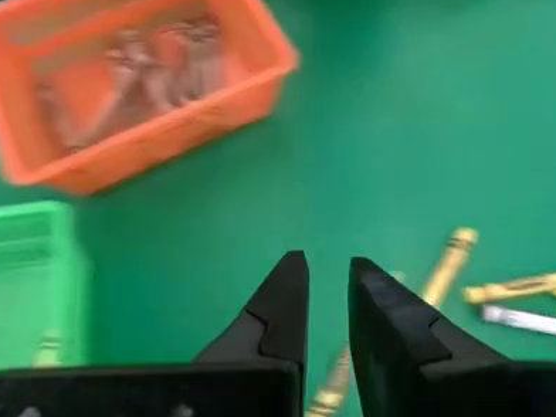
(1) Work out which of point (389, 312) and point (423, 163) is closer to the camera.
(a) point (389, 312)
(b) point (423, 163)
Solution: a
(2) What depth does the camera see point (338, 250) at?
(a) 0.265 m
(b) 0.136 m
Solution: a
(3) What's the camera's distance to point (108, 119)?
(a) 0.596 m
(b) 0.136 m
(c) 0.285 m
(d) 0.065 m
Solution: c
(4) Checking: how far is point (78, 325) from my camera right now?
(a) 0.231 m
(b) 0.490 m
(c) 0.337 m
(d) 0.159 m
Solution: a
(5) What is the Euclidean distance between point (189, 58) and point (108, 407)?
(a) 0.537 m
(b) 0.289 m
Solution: b
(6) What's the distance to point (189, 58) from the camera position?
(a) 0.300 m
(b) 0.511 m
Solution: a
